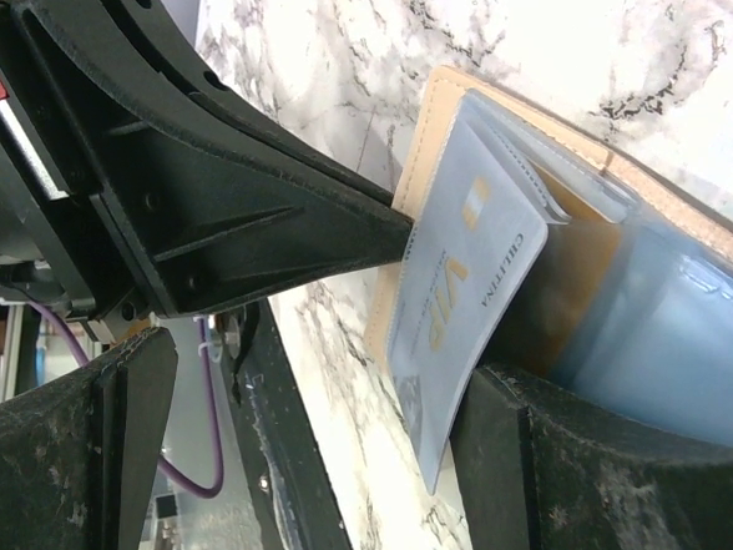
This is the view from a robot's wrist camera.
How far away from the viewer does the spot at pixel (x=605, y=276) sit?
11.1 centimeters
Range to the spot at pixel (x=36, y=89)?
13.3 centimeters
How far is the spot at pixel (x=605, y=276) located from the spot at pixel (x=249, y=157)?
9.5 centimeters
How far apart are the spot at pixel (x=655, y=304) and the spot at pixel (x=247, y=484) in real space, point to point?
34.3 centimeters
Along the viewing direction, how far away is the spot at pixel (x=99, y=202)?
15.2 centimeters
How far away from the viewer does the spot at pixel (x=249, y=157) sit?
15.1 centimeters
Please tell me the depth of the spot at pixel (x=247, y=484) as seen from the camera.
38.1 centimeters
